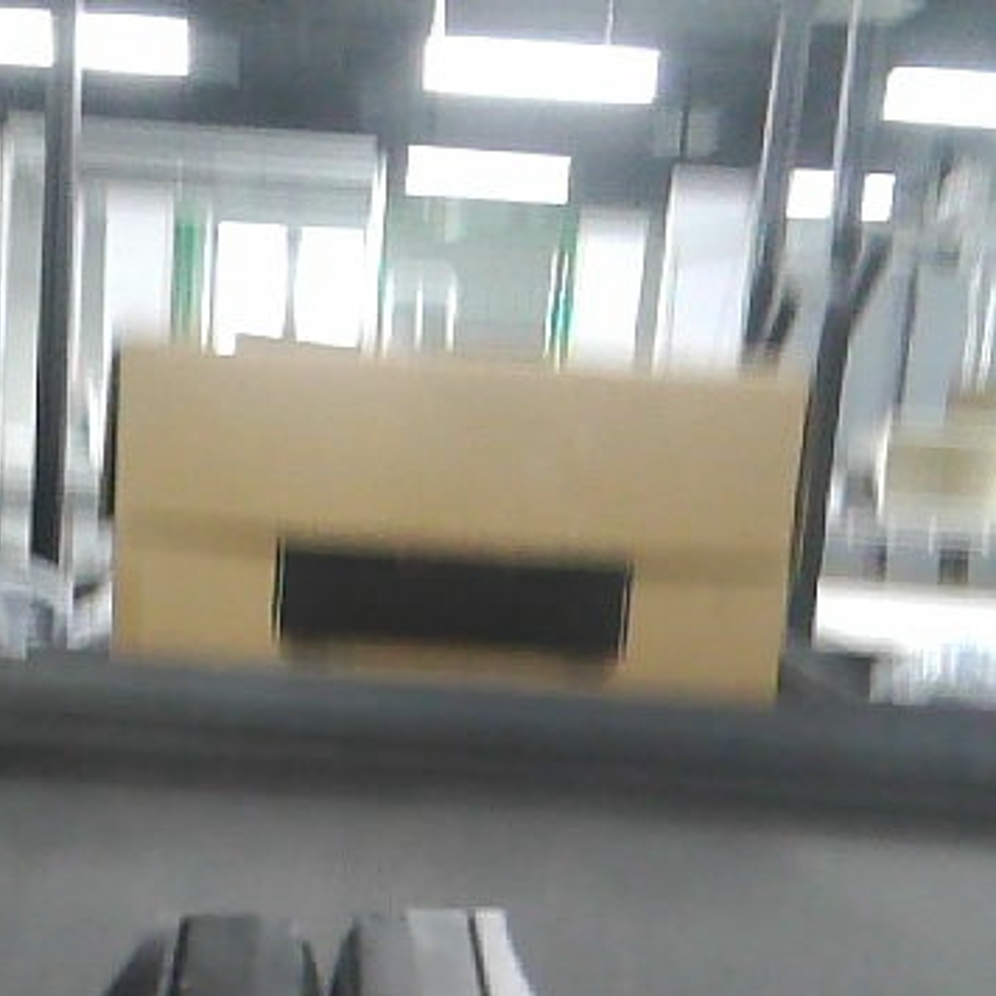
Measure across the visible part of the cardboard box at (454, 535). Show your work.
True size: about 20.7 cm
Opposite edges: (447, 674), (463, 364)
Size in the image = sqrt((463 - 447)^2 + (674 - 364)^2) = 310 px
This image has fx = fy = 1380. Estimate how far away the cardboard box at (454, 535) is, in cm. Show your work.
Depth = focal length * true size / size in the image = 1380 * 20.7 / 310 = 92.1 cm
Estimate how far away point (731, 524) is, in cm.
91.9
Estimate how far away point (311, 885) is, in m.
0.737
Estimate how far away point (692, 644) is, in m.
0.936
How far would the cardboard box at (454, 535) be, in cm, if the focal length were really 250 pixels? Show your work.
Depth = focal length * true size / size in the image = 250 * 20.7 / 310 = 16.7 cm
